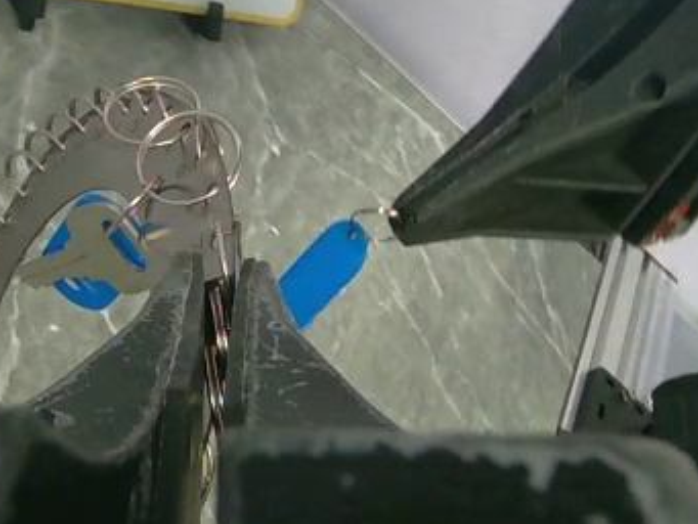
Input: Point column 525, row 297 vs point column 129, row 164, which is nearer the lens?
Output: Point column 129, row 164
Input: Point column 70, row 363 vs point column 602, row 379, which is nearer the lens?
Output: Point column 70, row 363
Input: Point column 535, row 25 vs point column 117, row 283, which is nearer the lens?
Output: Point column 117, row 283
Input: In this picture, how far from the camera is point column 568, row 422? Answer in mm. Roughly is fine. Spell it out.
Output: Six hundred ninety-four millimetres
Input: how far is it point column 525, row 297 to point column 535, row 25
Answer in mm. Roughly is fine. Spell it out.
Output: Two hundred fifty-six millimetres
